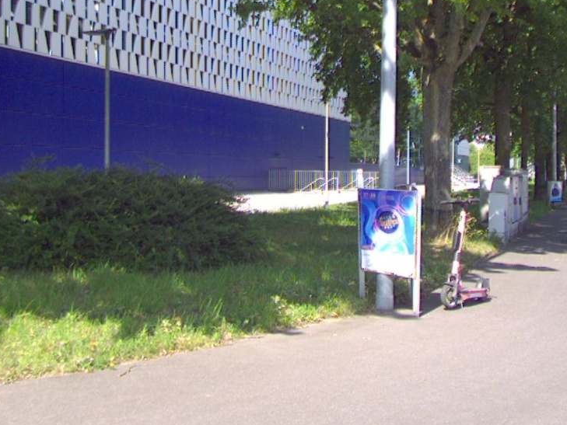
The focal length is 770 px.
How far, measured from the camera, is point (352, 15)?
13326mm

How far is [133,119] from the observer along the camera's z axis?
3020 centimetres

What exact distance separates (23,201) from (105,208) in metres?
1.18

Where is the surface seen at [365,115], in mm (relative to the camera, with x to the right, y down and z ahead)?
(2501, -2935, 24505)

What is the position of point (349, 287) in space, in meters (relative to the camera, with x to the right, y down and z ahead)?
(0.72, 0.81, 8.94)

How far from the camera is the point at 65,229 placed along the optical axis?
1011 cm

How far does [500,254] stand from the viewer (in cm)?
1455

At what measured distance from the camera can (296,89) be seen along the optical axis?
47.4 m

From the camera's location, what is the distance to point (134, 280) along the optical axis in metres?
8.55

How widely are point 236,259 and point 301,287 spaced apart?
8.29ft

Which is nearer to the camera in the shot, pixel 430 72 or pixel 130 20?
pixel 430 72

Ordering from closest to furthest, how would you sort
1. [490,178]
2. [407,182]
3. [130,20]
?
[407,182], [490,178], [130,20]

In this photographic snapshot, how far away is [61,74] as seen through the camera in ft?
84.4

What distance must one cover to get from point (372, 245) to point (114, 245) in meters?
3.80

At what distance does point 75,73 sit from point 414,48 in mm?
15193

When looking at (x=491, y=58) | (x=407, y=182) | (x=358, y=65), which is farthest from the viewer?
(x=491, y=58)

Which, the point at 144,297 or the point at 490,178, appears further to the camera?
the point at 490,178

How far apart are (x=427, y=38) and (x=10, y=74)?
14.4m

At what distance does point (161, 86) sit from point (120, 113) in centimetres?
338

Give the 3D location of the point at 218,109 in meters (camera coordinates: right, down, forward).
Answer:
(-3.20, -4.85, 37.46)

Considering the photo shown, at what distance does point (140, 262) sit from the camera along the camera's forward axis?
10.3 m

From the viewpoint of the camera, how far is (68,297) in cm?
772
